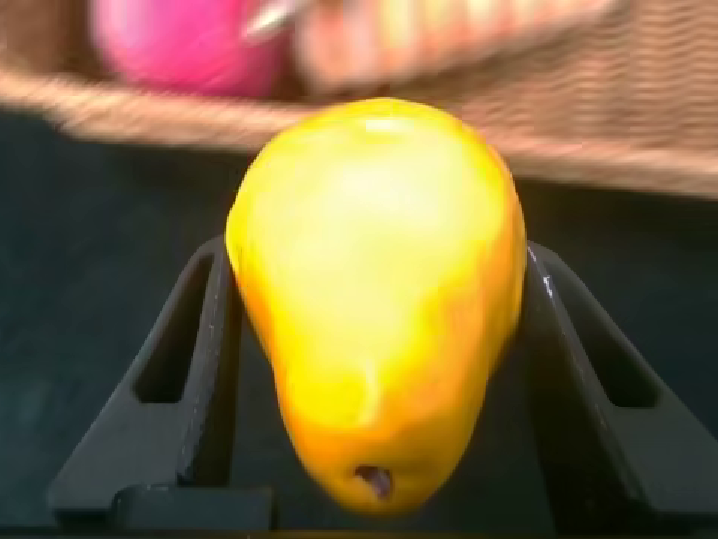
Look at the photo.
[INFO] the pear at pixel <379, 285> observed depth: 0.087 m.
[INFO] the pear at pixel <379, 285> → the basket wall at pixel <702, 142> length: 0.238 m.
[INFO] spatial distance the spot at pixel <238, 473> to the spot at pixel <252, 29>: 0.208 m.
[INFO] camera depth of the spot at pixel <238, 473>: 0.249 m.
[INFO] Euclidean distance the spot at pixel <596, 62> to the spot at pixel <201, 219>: 0.204 m.
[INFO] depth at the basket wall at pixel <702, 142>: 0.245 m.
